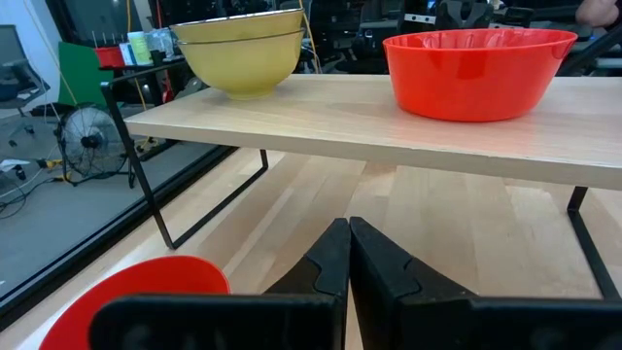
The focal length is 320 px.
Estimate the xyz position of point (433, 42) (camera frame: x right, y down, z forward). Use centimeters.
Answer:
(10.1, -11.4, 26.3)

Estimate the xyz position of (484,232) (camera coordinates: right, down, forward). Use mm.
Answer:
(183, 58, 336)

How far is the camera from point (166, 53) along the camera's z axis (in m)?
2.922

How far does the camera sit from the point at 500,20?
0.448 meters

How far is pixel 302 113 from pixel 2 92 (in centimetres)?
526.8

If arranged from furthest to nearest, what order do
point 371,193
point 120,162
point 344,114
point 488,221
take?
1. point 120,162
2. point 371,193
3. point 488,221
4. point 344,114

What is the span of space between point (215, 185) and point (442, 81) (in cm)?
36.7

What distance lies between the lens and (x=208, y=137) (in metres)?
0.235

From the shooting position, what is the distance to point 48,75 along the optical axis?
3.977 metres

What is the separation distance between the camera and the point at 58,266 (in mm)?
314

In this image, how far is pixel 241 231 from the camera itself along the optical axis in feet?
1.198

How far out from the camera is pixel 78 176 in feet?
9.709

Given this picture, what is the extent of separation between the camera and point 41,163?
10.813ft

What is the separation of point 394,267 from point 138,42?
3.369 meters

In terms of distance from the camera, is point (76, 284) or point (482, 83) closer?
point (482, 83)

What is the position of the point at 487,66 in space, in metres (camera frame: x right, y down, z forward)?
(0.096, -0.062, 0.173)

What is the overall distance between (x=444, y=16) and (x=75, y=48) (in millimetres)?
4206

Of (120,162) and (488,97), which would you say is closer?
(488,97)

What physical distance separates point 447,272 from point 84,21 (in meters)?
4.977

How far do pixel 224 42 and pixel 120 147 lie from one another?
3119 mm

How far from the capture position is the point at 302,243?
341 mm

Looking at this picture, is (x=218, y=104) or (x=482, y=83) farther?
(x=218, y=104)

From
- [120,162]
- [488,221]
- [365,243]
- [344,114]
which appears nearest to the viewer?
[365,243]
